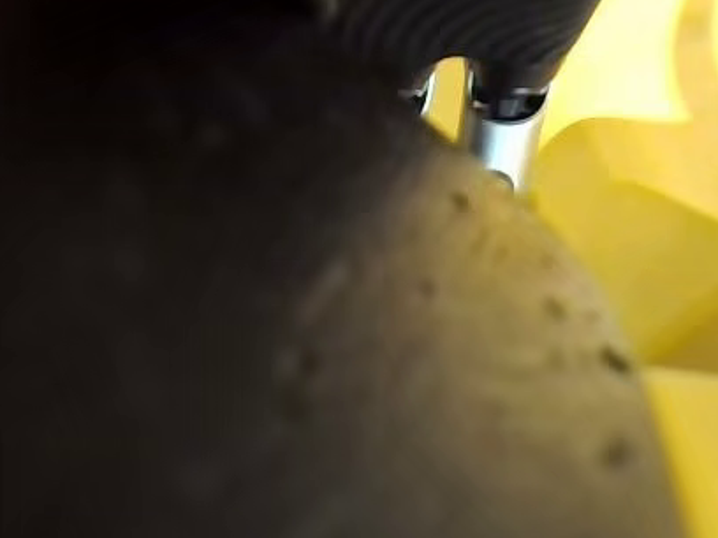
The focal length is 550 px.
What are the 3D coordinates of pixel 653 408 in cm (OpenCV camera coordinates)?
(4.5, 2.1, 8.3)

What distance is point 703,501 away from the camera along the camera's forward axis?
4.03 inches

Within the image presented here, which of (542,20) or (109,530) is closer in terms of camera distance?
(109,530)

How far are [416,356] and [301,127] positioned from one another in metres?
0.027

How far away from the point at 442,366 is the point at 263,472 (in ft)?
0.075

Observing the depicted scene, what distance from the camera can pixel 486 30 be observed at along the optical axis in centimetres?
7.8

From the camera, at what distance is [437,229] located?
6.6 cm

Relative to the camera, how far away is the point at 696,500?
10.2cm

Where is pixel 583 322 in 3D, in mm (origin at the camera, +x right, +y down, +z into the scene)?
(33, 8, 82)

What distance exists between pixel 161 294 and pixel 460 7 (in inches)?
2.04

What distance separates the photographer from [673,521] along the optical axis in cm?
6.7

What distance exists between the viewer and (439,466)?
51mm

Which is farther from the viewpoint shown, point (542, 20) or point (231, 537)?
point (542, 20)

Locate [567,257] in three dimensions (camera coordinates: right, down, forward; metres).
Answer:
(0.034, -0.002, 0.091)

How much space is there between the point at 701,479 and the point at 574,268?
0.175 ft

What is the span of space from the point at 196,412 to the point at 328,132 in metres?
0.034

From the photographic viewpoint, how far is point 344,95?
0.067 m

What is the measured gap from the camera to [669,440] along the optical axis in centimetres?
10.3

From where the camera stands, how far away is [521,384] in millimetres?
63

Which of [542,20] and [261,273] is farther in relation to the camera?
[542,20]
